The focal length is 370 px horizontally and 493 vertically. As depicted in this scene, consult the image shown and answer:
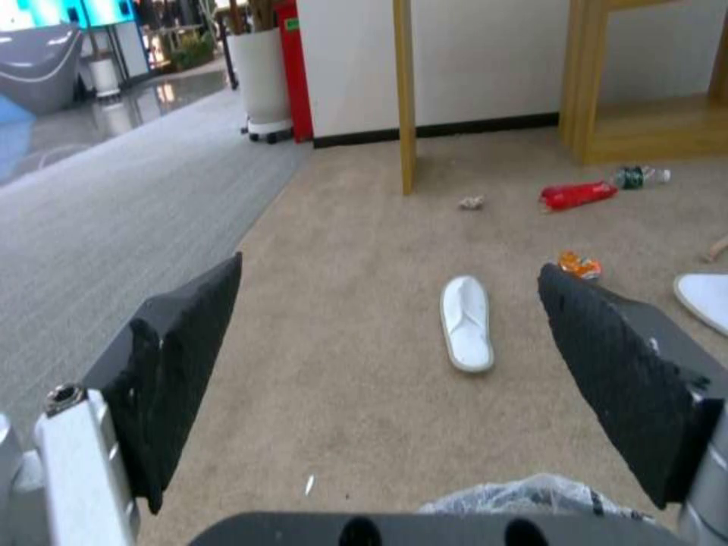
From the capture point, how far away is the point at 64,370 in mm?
882

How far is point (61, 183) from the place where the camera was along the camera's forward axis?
2.241 meters

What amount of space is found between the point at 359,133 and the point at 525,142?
2.649 ft

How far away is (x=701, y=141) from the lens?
1236 millimetres

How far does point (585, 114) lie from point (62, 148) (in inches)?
155.57

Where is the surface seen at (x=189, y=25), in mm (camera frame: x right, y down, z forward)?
(-2880, -3050, 5961)

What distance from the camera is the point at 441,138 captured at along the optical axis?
1.816 meters

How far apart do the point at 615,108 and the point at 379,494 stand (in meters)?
1.548

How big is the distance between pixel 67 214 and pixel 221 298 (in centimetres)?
218.2

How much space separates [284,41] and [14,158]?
288.3cm

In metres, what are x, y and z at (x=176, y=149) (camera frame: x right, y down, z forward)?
(-1.291, -0.638, 2.490)

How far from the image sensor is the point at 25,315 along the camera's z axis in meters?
1.104

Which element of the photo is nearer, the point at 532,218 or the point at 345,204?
the point at 532,218

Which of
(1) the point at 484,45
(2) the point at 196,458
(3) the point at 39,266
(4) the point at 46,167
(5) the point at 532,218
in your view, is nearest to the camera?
(2) the point at 196,458

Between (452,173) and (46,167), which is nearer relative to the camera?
(452,173)

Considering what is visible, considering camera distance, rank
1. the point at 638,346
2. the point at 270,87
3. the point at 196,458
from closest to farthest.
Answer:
the point at 638,346 < the point at 196,458 < the point at 270,87

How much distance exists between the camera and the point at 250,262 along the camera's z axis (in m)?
1.148

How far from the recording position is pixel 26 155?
10.492 ft

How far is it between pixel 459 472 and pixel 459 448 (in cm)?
3.3

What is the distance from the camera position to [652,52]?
157.7 cm

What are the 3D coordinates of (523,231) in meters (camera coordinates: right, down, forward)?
(0.443, -0.093, 1.048)

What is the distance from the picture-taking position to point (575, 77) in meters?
1.451

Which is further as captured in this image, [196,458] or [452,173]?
[452,173]
